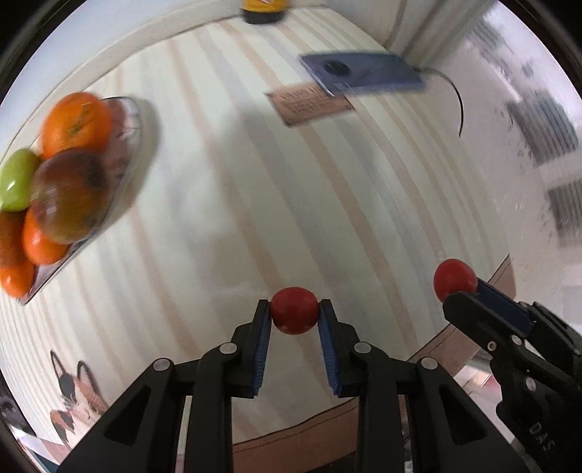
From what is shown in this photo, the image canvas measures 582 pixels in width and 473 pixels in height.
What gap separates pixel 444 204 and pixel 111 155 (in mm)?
316

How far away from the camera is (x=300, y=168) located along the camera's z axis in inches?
6.65

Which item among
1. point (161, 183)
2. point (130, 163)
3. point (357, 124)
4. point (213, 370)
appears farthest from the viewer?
point (357, 124)

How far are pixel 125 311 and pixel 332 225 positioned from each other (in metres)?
0.18

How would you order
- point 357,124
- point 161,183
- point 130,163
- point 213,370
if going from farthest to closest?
point 357,124, point 161,183, point 130,163, point 213,370

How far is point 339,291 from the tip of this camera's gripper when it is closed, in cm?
4.8

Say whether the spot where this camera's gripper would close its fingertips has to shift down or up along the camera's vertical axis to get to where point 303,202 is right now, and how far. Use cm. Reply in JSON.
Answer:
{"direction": "up", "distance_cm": 6.9}

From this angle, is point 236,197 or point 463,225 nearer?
point 236,197

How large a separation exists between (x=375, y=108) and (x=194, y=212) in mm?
197

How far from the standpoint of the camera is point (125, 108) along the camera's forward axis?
0.13 m

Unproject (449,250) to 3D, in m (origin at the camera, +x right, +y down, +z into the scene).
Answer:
(0.152, 0.003, 0.179)

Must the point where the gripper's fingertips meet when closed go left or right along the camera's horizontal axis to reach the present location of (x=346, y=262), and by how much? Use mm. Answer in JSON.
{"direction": "right", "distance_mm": 41}

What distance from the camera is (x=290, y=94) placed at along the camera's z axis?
0.18 meters

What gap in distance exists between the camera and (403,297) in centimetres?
16.9

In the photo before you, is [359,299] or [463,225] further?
[463,225]

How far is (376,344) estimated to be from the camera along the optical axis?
0.16 meters

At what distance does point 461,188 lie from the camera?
0.624 feet

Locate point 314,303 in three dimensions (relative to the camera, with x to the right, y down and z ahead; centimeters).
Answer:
(1.2, 3.0, 11.5)

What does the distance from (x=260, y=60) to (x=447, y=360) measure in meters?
0.37

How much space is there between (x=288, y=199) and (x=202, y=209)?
0.218 ft

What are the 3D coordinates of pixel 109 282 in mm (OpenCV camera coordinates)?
(-155, 30, 141)

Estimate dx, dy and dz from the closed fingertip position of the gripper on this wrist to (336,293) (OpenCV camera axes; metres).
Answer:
(0.033, -0.001, 0.032)

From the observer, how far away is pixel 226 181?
161 millimetres

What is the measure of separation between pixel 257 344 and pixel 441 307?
0.18 meters

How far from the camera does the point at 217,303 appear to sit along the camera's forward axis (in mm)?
152

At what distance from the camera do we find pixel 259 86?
17.3 centimetres

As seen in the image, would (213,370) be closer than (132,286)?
Yes
